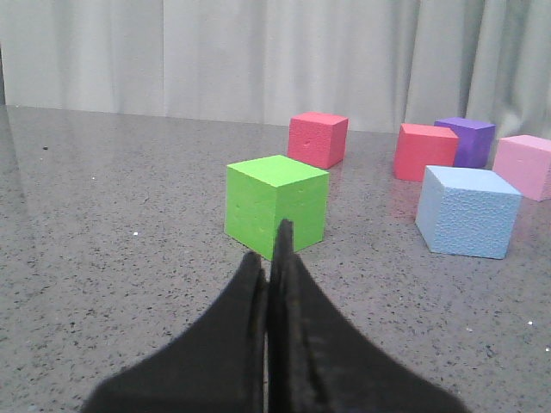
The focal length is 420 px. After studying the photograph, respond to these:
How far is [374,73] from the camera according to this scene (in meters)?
0.748

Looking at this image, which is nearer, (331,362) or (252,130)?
(331,362)

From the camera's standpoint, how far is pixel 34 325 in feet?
0.787

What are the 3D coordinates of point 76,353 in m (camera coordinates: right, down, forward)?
(-0.104, 0.087, 0.222)

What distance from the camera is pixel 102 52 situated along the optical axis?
0.749 meters

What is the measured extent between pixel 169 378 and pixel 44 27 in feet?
2.749

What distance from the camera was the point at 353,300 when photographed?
0.925ft

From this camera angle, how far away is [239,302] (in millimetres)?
91

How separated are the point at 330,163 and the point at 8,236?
36.3cm

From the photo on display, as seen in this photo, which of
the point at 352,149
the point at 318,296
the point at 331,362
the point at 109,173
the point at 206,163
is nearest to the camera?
the point at 331,362

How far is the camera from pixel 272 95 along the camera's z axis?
770 millimetres

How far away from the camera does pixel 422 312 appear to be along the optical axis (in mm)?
275

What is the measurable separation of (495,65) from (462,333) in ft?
2.046

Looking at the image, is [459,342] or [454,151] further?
[454,151]

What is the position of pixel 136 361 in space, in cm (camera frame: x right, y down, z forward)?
(-7.2, 9.0, 21.9)

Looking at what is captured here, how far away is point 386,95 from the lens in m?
0.764

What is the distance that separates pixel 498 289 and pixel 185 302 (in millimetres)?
221

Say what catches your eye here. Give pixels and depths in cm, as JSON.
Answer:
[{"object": "green cube", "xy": [275, 206], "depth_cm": 30.5}]
